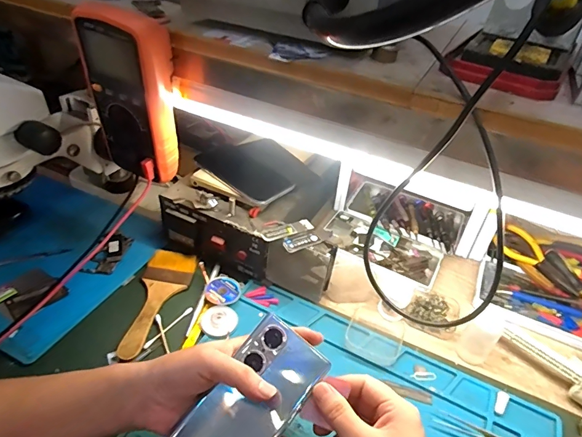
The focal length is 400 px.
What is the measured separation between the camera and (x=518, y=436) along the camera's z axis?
1.309 ft

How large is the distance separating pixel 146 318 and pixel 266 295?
0.145 m

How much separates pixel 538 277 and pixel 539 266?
1.6 centimetres

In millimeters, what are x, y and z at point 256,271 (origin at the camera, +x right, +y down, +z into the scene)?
(-45, 69, 523)

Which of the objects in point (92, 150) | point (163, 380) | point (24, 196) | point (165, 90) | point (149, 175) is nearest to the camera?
point (163, 380)

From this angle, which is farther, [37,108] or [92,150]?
[92,150]

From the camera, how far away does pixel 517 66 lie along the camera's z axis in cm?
34.0

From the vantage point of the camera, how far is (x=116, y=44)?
0.376 metres

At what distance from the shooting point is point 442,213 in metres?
0.675

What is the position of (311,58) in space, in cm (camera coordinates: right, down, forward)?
(1.8, -13.9, 35.0)

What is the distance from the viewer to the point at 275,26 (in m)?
0.365

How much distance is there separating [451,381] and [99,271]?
44.6cm

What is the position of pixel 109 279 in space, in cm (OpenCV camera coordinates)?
(-23.3, 7.8, 51.5)

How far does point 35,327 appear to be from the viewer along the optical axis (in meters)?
0.454

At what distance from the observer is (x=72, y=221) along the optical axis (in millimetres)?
593

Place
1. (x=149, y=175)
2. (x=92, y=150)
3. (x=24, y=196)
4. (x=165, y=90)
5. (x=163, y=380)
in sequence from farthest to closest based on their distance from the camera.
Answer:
(x=24, y=196)
(x=92, y=150)
(x=149, y=175)
(x=165, y=90)
(x=163, y=380)

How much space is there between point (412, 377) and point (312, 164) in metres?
0.320

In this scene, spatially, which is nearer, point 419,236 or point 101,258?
point 101,258

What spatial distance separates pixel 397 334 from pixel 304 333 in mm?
168

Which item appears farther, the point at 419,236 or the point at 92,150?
the point at 419,236

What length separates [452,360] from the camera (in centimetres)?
46.4

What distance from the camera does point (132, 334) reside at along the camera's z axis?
45.4cm

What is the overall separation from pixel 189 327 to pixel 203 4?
344 mm
